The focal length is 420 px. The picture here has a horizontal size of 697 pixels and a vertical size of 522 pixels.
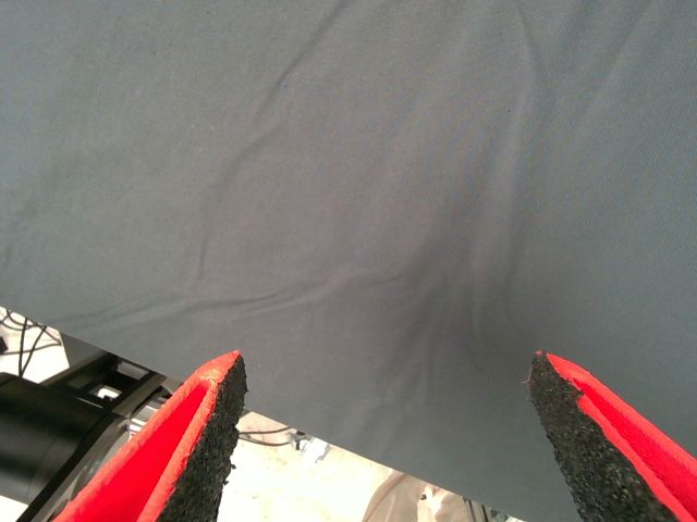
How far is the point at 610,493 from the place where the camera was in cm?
7.0

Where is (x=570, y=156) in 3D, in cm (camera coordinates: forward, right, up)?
(23.4, 12.3, 6.4)

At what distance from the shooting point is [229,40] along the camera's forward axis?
0.223 meters

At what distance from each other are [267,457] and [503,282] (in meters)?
1.468

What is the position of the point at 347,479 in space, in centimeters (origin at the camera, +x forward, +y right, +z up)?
(149.9, -1.3, -75.5)

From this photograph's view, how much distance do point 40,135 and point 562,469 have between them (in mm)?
299

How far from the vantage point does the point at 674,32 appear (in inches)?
8.43

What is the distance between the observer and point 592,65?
220 millimetres

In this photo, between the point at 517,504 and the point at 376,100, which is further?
the point at 517,504

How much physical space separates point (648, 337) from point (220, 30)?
31.2cm

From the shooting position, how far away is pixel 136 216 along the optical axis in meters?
0.255

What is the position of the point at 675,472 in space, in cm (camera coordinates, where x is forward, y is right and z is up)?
(6.4, 5.0, -3.2)

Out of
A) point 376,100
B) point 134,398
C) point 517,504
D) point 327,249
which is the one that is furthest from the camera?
point 134,398

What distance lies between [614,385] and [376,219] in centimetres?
19.2

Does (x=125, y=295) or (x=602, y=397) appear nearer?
(x=602, y=397)

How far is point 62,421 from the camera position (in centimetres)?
50.4

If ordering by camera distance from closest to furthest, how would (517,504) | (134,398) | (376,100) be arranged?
(376,100) < (517,504) < (134,398)

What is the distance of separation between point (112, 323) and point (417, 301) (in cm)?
20.2

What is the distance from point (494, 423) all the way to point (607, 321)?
0.100 meters

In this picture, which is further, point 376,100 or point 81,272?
point 81,272

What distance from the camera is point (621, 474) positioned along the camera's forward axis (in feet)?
0.222

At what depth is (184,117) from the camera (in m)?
0.236

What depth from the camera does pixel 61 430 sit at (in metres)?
0.495
